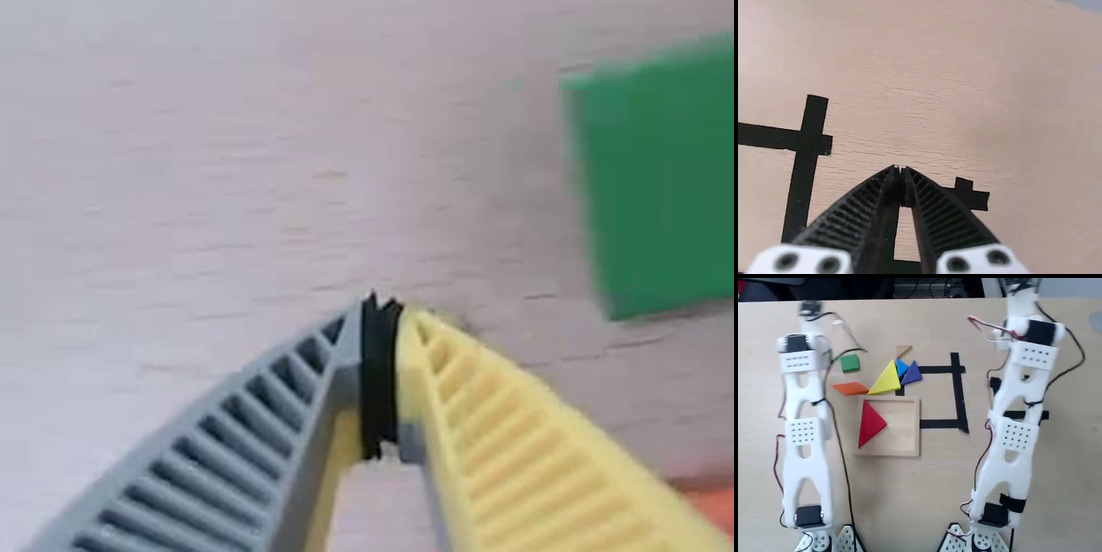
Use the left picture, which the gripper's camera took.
Operator: What's the range from the camera to the green square at column 711, row 169 (cm)?
Robot: The camera is separated from the green square at column 711, row 169 by 12.6 centimeters.
Operator: Could you work out the distance between pixel column 185, row 175 and the green square at column 711, row 169 (cm)?
Robot: Measured in 3D, the distance from pixel column 185, row 175 to the green square at column 711, row 169 is 7.0 centimeters.
Operator: What depth would a depth sensor at the camera report for pixel column 271, row 133 (cm)?
Robot: Pixel column 271, row 133 lies at roughly 13.6 centimeters from the camera.
Operator: How far back from the lens is pixel column 165, row 143 (cm)?
Robot: Along the camera's viewing axis, pixel column 165, row 143 is 13.8 centimeters out.
